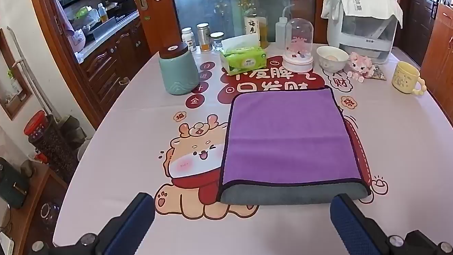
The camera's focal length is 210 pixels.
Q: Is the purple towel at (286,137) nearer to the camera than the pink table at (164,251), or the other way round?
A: the pink table
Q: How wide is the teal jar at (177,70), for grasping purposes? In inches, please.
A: 4.2 inches
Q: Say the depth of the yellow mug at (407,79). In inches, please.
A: 20.1 inches
